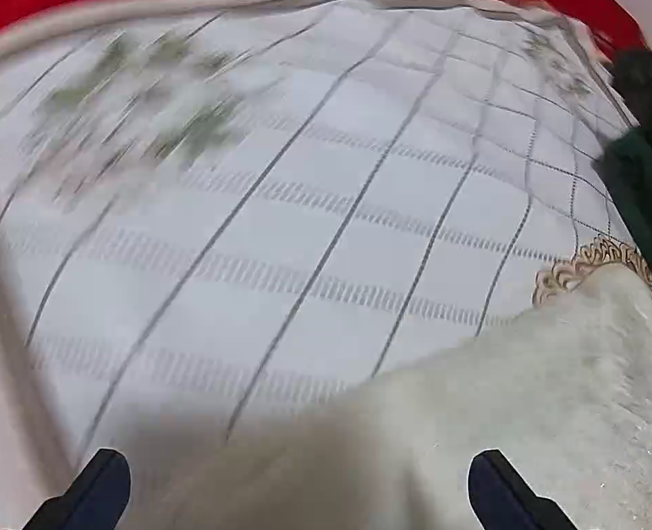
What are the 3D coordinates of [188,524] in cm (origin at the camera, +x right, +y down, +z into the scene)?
(-6.5, 12.2, 16.5)

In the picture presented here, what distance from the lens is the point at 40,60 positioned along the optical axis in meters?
0.23

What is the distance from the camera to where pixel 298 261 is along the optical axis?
0.773 feet

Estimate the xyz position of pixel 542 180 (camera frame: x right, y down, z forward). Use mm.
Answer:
(201, -84, 352)

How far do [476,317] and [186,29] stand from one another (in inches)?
11.86

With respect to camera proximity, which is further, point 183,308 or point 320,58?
point 320,58

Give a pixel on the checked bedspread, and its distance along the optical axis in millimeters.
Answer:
(292, 221), 245 millimeters

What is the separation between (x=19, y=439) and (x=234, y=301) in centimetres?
14.0

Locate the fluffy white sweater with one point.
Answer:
(534,434)

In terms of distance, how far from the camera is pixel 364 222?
0.854ft

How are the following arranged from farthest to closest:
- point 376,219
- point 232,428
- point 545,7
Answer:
point 545,7 > point 376,219 > point 232,428

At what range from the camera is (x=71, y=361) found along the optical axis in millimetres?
177

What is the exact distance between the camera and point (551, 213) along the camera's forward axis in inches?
13.06

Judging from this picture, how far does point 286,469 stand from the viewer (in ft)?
0.61

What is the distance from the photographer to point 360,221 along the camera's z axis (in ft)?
0.85

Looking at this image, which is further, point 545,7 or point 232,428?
point 545,7

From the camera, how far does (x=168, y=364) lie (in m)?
0.19

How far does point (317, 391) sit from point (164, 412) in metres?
0.08

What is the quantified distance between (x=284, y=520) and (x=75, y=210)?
200mm
